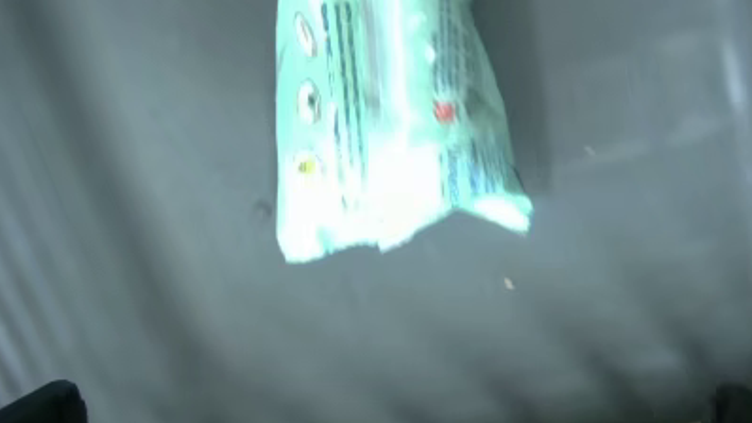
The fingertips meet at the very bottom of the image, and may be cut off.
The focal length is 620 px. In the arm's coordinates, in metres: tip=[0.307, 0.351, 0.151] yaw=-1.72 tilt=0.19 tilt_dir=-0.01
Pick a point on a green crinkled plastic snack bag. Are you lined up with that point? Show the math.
Green crinkled plastic snack bag: pixel (393, 133)
Spot straight below the gripper: (391, 238)
Offset right in the picture ≈ 0.000 m
Offset up in the picture ≈ 0.031 m
Picture right, in the arm's axes = (cos(yaw), sin(yaw)) = (cos(-1.72), sin(-1.72)) = (-0.149, -0.989)
Picture up, in the arm's axes = (-sin(yaw), cos(yaw)) = (0.989, -0.149)
Move = offset right × picture right + offset up × picture up = 0.000 × (-0.149, -0.989) + 0.031 × (0.989, -0.149) = (0.031, -0.005) m
New position = tip + move = (0.307, 0.351) + (0.031, -0.005) = (0.338, 0.346) m
Distance to move = √(0.031² + (-0.005)²) = 0.031 m
Lined up (within 0.02 m)? 0.031 ≥ 0.02, so no
